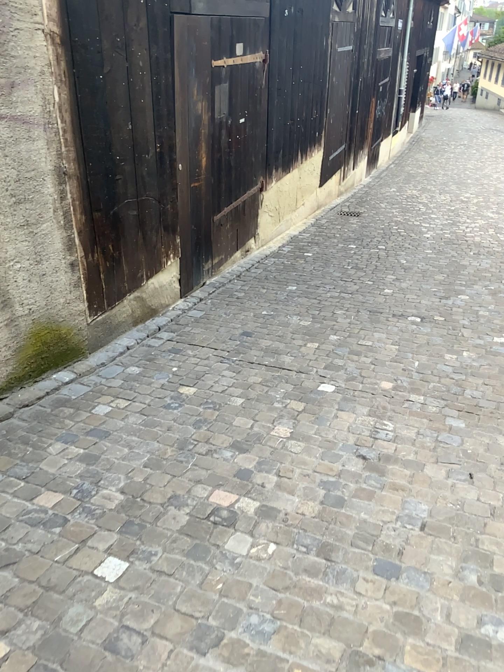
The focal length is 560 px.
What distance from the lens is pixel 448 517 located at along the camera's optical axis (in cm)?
223

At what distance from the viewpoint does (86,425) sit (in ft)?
9.32

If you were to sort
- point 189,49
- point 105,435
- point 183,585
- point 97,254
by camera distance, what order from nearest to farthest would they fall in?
point 183,585 < point 105,435 < point 97,254 < point 189,49

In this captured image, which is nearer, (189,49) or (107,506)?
(107,506)

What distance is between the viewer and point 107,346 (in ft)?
12.5

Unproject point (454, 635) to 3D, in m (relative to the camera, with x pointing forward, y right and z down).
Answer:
(1.72, 0.62, 0.94)

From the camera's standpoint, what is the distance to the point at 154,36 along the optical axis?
12.2 ft

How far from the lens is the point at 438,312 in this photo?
4645 mm

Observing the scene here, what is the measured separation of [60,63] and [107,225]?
38.2 inches

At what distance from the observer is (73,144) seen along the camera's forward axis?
306cm

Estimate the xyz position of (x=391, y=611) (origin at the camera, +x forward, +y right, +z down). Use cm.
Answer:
(179, 45, 90)

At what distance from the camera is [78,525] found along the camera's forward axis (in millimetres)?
2117

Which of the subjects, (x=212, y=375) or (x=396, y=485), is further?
(x=212, y=375)

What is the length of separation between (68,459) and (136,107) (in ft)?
7.48

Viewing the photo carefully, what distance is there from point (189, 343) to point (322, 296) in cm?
153

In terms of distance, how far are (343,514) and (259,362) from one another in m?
1.54

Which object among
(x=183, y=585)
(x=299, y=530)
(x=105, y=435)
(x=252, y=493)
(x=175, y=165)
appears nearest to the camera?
(x=183, y=585)

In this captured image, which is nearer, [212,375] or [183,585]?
[183,585]

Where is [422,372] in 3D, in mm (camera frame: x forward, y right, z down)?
(3566, 1093, 281)

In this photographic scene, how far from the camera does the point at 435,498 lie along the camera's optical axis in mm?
2338

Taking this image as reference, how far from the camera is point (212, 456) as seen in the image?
8.55 ft

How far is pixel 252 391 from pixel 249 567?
1.39 m

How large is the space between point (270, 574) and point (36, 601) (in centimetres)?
76
